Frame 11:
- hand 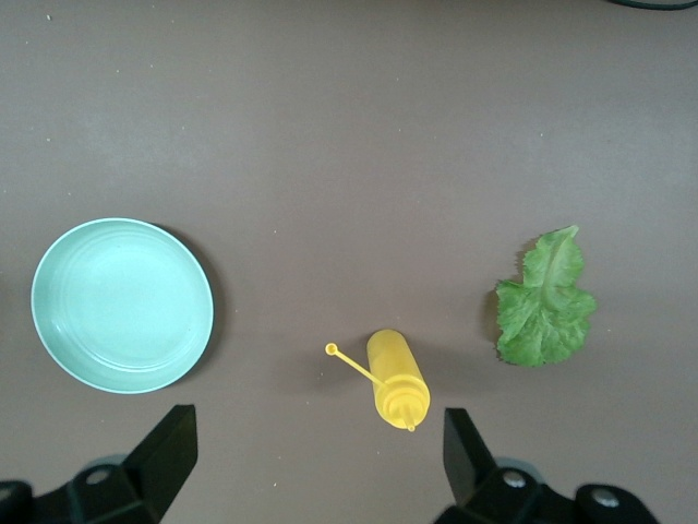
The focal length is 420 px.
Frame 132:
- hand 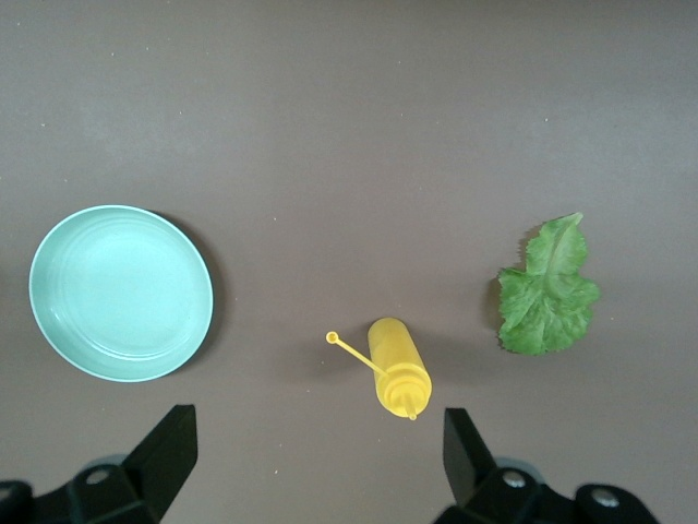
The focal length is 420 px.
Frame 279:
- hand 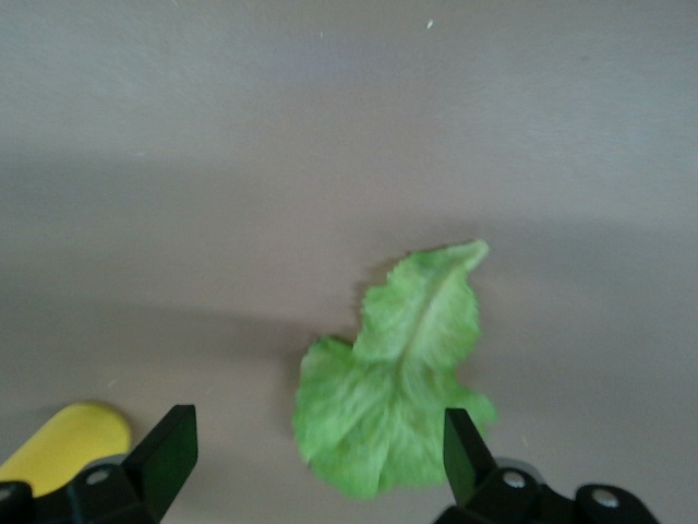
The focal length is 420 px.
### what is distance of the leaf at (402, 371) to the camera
22.8 centimetres

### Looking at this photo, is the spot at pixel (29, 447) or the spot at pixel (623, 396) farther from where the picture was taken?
The spot at pixel (623, 396)

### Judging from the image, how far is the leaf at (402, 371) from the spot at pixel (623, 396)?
14.2 centimetres

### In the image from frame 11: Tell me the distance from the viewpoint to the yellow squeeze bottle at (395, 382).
35.9 centimetres

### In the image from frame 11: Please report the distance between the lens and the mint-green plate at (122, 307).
48.1 centimetres

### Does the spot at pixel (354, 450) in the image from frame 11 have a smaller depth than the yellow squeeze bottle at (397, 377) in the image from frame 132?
No

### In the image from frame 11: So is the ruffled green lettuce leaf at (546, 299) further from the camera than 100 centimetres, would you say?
No

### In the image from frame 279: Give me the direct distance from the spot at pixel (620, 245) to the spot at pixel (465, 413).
15.1 centimetres

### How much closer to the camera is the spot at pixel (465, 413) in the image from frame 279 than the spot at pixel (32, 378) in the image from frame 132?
35.9 centimetres

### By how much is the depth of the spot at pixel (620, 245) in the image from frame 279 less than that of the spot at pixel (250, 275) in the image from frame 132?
25.3 centimetres

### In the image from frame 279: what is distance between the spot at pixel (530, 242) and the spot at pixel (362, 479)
16.5 centimetres

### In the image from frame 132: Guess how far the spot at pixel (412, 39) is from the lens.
44.0 centimetres

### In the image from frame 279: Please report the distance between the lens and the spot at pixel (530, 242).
22.6 centimetres

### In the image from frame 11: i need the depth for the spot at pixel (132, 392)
47.4 centimetres

